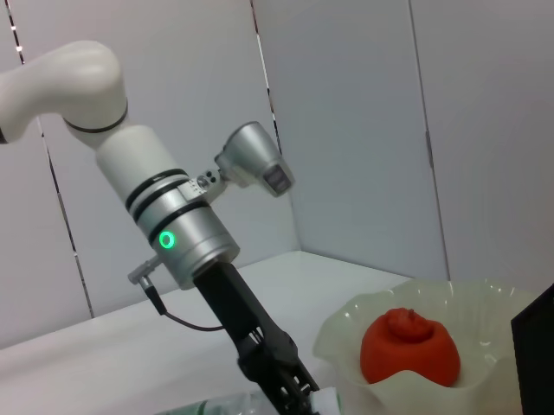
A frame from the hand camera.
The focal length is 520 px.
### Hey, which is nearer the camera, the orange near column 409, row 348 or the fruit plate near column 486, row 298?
orange

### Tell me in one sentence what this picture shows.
A white and silver robot arm with a black gripper reaches down over a white surface, near a pale wavy-edged bowl with a red-orange object in it.

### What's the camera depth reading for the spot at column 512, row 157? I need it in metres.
0.563

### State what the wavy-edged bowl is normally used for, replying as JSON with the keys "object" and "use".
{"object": "bowl", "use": "holding or serving food such as fruit"}

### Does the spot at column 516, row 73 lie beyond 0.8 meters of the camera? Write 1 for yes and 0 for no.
0

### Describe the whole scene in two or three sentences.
A robot arm with a glowing green ring light and an attached camera-like device angles down over a white surface. To its right is a pale, wavy-rimmed bowl containing a rounded red-orange item. Plain light grey panels with narrow gaps between them form the background.

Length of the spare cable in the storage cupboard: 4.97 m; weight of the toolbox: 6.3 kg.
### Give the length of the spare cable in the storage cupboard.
The spare cable in the storage cupboard is 4.97 m long.

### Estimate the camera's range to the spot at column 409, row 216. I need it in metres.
0.738

